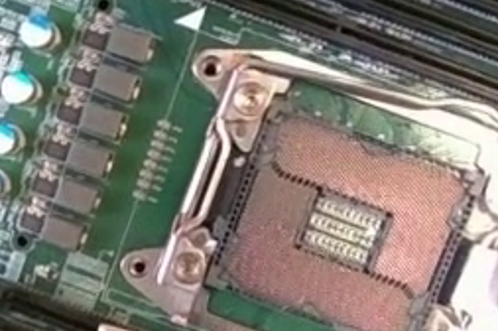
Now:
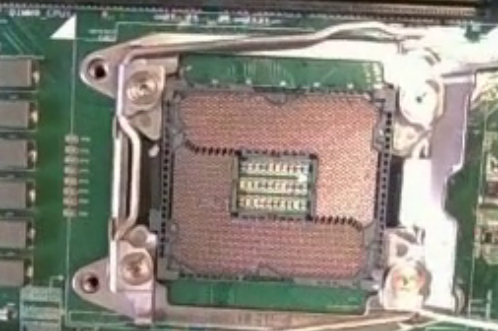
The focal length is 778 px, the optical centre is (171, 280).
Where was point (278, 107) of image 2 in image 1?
[371, 157]
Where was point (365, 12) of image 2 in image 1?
[479, 94]
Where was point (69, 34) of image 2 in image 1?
[194, 24]
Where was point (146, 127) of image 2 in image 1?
[240, 136]
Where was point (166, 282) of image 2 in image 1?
[211, 289]
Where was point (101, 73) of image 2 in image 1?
[212, 71]
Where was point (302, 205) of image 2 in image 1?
[362, 257]
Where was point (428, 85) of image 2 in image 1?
out of view
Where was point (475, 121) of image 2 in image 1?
out of view
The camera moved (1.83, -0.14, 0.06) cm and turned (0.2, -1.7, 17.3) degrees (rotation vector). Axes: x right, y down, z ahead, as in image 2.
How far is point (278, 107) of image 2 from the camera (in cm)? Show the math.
Match in image 1: (371, 157)
Lens distortion: small
Without the rotation = (371, 157) rotated by (-0.2, 1.7, -17.3) degrees = (350, 101)
Parallax in x = 350 - 278 = 72 px
Pixels from centre = 350 - 171 = 179 px
Depth = (focal length * move right - pixels from centre * move ahead) / parallax = (778 * 1.83 - 179 * 0.06) / 72 = (1423.74 - 10.74) / 72 = 1413 / 72 = 19.6 cm
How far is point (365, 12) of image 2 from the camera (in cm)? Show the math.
Match in image 1: (479, 94)
Lens distortion: small
Without the rotation = (479, 94) rotated by (-0.2, 1.7, -17.3) degrees = (435, 7)
Parallax in x = 435 - 365 = 70 px
Pixels from centre = 435 - 171 = 264 px
Depth = (focal length * move right - pixels from centre * move ahead) / parallax = (778 * 1.83 - 264 * 0.06) / 70 = (1423.74 - 15.84) / 70 = 1407.9 / 70 = 20.1 cm
